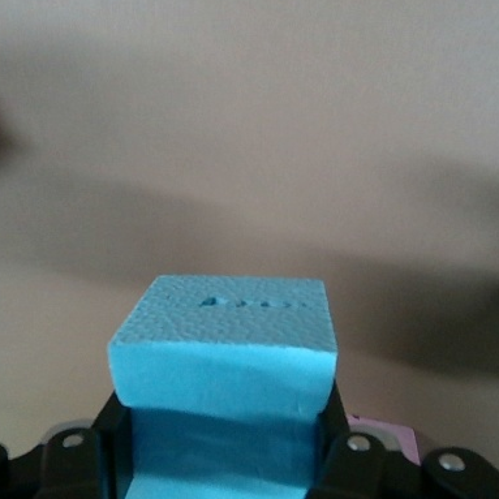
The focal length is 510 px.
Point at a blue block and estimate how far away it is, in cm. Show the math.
Position in the image: (223, 360)
Edge pixels: (124, 403), (325, 403)
Apparent size = 325 − 124 = 201 px
Real size ≈ 5.3 cm
Depth = focal length × real size / apparent size = 510 × 5.3 / 201 = 13.4 cm
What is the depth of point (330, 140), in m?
0.296
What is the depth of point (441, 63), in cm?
27.6
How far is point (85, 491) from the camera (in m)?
0.091
